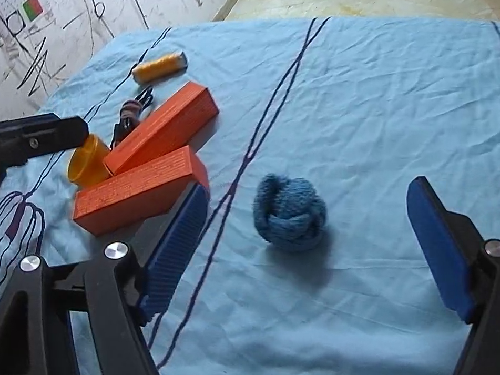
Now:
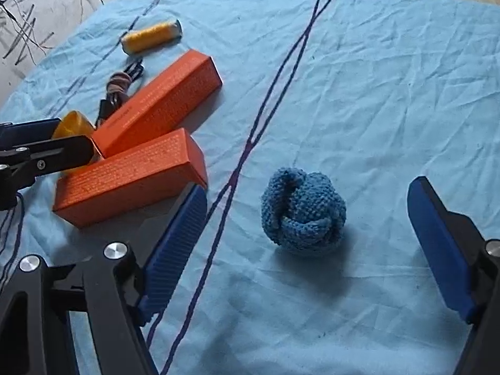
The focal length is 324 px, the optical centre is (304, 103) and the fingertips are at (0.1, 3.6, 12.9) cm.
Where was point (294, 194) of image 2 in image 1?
[278, 194]
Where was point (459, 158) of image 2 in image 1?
[433, 162]
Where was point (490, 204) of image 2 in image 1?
[463, 201]
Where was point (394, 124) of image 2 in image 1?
[374, 136]
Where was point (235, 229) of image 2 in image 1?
[232, 230]
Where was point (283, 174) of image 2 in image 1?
[269, 178]
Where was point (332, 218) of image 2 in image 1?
[311, 215]
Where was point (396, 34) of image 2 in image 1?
[379, 55]
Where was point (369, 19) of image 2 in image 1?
[355, 43]
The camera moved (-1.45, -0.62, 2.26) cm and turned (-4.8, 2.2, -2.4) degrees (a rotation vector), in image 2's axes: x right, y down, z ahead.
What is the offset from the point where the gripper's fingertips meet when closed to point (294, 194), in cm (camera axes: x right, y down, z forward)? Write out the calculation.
In image 1: (278, 194)
Lens distortion: small
With the camera's turn undone = (278, 194) rotated by (4.8, -2.2, 2.4) degrees = (263, 164)
Disparity in x = 263 − 294 = -31 px
Pixels from centre = 263 − 304 = -41 px
Depth = (focal length × move right − pixels from centre × move ahead) ÷ disparity = (324 × (-1.45) − (-41) × 2.26) ÷ (-31) = (-469.8 − (-92.66)) ÷ (-31) = -377.14 ÷ (-31) = 12.2 cm
Right of the camera = (x − centre x) × depth ÷ focal length = (294 − 304) × 12.2 ÷ 324 = -0.4 cm
Down from the camera = (y − centre y) × depth ÷ focal length = (194 − 103) × 12.2 ÷ 324 = 3.4 cm
Offset = (right, down, depth) − fingertips = (-0.4, 3.4, 12.2) − (0.1, 3.6, 12.9) = (-0.5, -0.2, -0.7) cm
If I closed now, would that point be between the fingertips? yes
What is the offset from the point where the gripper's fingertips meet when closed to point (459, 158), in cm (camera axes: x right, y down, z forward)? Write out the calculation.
In image 1: (433, 162)
Lens distortion: too large to triangulate
Depth ≈ 14.6 cm
Right of the camera ≈ 7.7 cm
Down from the camera ≈ 2.7 cm
Offset = (right, down, depth) − fingertips = (7.7, 2.7, 14.6) − (0.1, 3.6, 12.9) = (7.6, -0.9, 1.7) cm
If I closed now, would that point be between the fingertips? no
